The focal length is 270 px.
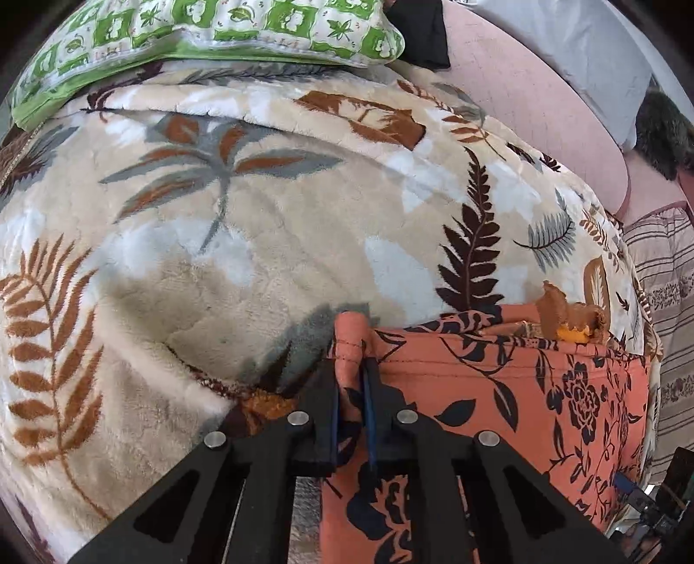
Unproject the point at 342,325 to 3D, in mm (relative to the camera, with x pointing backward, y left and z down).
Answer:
(-108, 2, 11)

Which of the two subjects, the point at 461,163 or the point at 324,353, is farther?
the point at 461,163

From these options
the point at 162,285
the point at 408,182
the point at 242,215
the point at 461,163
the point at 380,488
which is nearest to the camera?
the point at 380,488

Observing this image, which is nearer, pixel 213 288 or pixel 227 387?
pixel 227 387

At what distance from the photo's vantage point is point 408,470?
0.063m

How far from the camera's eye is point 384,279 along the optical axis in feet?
0.490

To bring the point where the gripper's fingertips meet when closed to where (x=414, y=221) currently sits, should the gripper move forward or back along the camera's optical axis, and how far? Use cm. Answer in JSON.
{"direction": "forward", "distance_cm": 4.6}

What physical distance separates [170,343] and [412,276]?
0.447ft

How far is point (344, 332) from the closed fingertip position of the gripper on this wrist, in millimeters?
33

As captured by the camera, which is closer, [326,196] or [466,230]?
[326,196]

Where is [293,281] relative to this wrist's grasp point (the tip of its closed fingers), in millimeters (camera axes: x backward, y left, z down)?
(0, 26, -43)

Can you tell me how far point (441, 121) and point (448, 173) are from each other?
117 mm

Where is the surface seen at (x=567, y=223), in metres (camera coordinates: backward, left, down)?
(-0.278, -0.326, -0.110)

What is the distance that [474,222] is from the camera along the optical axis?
196 millimetres

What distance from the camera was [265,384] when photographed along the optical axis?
10.8cm

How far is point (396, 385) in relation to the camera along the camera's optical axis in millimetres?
109

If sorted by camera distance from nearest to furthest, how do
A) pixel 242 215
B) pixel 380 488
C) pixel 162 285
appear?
pixel 380 488 < pixel 162 285 < pixel 242 215

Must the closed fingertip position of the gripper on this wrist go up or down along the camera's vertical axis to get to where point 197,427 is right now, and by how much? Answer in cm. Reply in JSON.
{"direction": "down", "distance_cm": 1.8}

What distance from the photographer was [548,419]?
0.123m

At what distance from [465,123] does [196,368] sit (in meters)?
0.380

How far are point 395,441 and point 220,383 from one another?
0.232 ft

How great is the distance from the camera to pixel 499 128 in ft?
1.016

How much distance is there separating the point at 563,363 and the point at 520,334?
0.193ft

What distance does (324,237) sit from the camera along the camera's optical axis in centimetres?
14.7

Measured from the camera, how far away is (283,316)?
0.401ft

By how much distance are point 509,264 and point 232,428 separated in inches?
8.91

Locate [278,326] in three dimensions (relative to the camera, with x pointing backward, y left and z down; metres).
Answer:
(-0.120, 0.031, 0.013)
